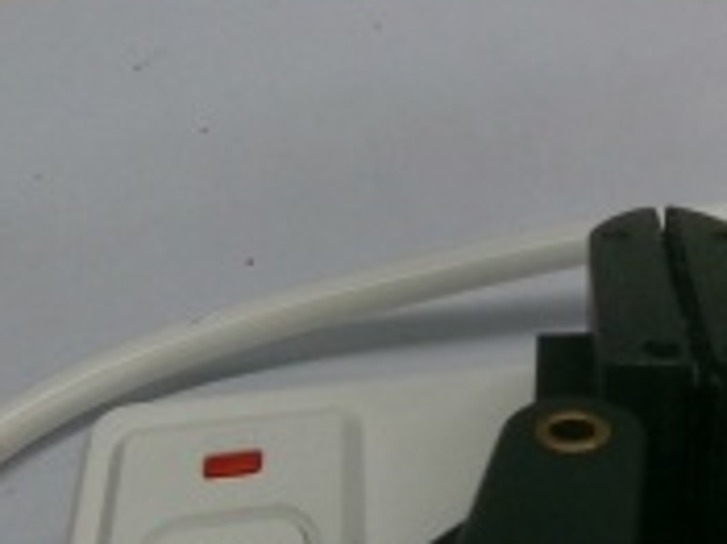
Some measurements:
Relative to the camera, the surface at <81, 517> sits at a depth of 12 cm.
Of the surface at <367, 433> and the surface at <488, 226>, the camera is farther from the surface at <488, 226>.
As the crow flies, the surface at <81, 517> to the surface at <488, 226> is 8 cm.
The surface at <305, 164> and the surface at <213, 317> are 4 cm apart.
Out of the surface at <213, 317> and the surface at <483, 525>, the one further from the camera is the surface at <213, 317>.
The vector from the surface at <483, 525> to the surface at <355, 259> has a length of 10 cm.
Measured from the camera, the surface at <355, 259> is 16 cm away.
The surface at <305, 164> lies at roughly 18 cm from the camera.
